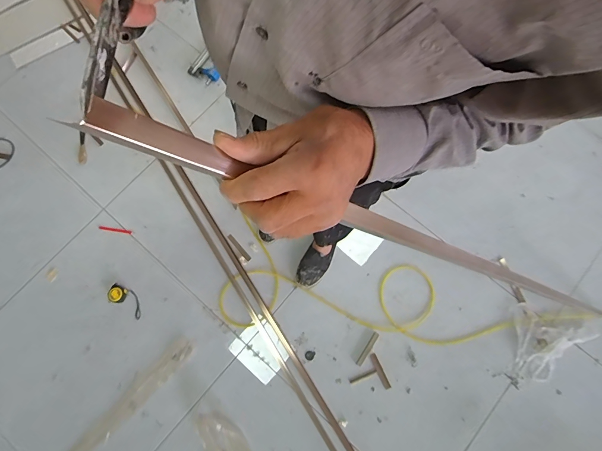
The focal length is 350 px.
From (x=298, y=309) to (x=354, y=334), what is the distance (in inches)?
8.71

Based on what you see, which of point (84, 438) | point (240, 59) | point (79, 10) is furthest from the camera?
point (79, 10)

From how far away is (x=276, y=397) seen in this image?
1.202 meters

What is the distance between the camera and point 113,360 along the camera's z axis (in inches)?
47.66

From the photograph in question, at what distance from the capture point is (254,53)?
11.60 inches

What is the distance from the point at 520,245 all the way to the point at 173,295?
1352 mm

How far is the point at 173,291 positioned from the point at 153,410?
1.341ft

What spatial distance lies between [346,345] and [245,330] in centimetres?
37.4

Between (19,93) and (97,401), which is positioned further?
(19,93)

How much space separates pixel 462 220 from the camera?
58.39 inches

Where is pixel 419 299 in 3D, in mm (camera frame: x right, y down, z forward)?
(445, 280, 1347)

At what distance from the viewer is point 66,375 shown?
1.185 meters

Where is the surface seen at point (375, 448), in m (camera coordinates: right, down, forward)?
(0.243, 0.740, 1.166)

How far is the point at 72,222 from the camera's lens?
4.337 ft

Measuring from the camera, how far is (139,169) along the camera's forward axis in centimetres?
138.9

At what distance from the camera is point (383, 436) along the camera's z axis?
1171mm

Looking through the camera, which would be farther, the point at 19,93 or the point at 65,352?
the point at 19,93

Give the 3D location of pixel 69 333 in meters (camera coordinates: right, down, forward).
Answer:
(-0.855, 0.399, 1.219)

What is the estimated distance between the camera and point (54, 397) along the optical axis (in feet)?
3.822

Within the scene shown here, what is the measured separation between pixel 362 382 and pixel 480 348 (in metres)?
0.455

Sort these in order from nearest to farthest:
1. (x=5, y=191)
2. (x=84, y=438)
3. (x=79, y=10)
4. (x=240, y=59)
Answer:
1. (x=240, y=59)
2. (x=84, y=438)
3. (x=5, y=191)
4. (x=79, y=10)

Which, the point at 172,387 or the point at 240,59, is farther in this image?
the point at 172,387

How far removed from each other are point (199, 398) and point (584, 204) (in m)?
1.674
